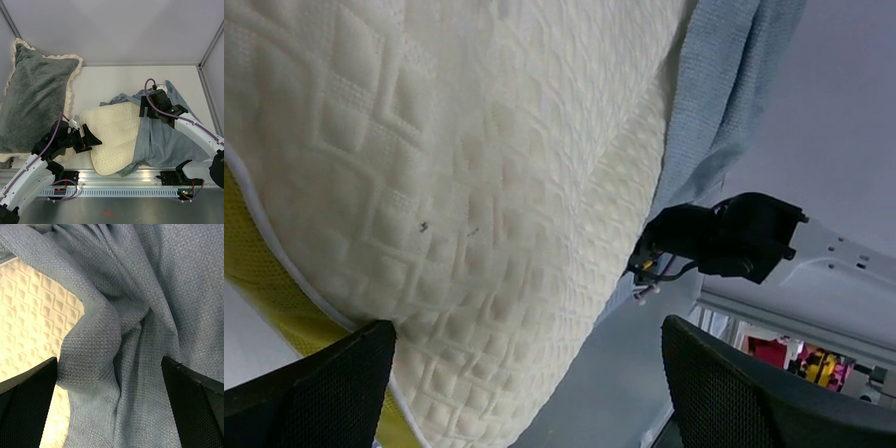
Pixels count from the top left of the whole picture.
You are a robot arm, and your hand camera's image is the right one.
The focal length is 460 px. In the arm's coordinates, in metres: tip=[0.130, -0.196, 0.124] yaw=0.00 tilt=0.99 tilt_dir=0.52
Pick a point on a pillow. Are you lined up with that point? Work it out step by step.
Pillow: pixel (475, 161)
Spot straight below the gripper: (483, 308)
Gap right in the picture ≈ 0.002 m
Gap up in the picture ≈ 0.051 m
Picture right, in the arm's axes = (cos(yaw), sin(yaw)) = (cos(0.00), sin(0.00)) = (1.000, 0.000)
Picture up, in the arm's axes = (-sin(yaw), cos(yaw)) = (0.000, 1.000)
Move = gap right × picture right + gap up × picture up = 0.002 × (1.000, 0.000) + 0.051 × (0.000, 1.000) = (0.002, 0.051) m
Goal = tip + move = (0.130, -0.196) + (0.002, 0.051) = (0.132, -0.145) m
Length of the move = √(0.002² + 0.051²) = 0.051 m
Lined up (within 0.02 m)? 0.051 ≥ 0.02, so no
